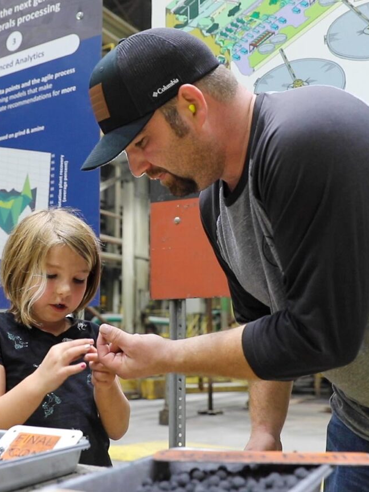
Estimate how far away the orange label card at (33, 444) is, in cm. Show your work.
Edges: (0, 454), (58, 441)
Actual size: about 7.9 cm
Size in pixels = sqrt((58 - 0)^2 + (454 - 441)^2) = 59 px
Focal length: about 590 px
Depth = focal length * actual size / size in pixels = 590 * 7.9 / 59 = 79.0 cm
